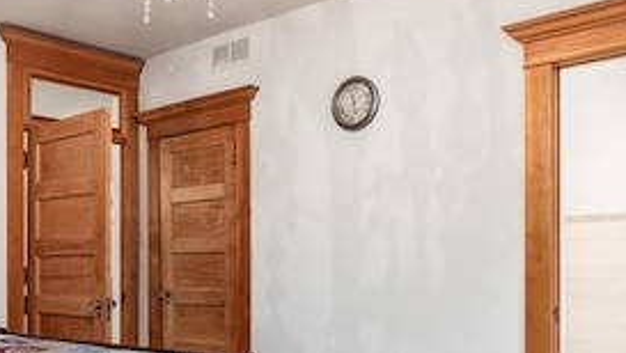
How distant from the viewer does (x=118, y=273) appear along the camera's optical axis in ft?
16.0

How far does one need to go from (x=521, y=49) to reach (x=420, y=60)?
51cm

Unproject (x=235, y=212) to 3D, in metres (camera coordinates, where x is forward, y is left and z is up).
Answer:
(4.56, 0.53, -0.24)

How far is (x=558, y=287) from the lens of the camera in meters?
3.46

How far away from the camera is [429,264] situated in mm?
3759

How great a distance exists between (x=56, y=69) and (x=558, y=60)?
121 inches

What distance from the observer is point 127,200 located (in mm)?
5042

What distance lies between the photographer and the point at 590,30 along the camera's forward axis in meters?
3.48

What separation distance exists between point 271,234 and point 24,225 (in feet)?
5.35

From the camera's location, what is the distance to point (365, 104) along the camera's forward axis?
13.4 feet

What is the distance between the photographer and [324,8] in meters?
4.33

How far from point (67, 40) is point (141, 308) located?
199 centimetres

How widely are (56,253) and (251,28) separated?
1936 mm

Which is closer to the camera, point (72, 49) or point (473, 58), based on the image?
point (473, 58)

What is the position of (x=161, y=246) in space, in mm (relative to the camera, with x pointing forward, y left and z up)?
(4926, 1117, -509)

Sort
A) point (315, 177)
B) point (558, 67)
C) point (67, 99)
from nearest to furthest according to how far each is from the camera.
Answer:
1. point (558, 67)
2. point (315, 177)
3. point (67, 99)

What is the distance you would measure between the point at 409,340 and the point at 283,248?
99cm

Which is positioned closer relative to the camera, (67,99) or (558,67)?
(558,67)

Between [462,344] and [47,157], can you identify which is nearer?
[462,344]

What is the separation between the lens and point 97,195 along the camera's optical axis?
13.0 ft

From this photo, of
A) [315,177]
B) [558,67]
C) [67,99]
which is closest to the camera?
[558,67]

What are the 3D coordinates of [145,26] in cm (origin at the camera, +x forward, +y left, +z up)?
(451, 110, 97)

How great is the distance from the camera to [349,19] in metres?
4.22
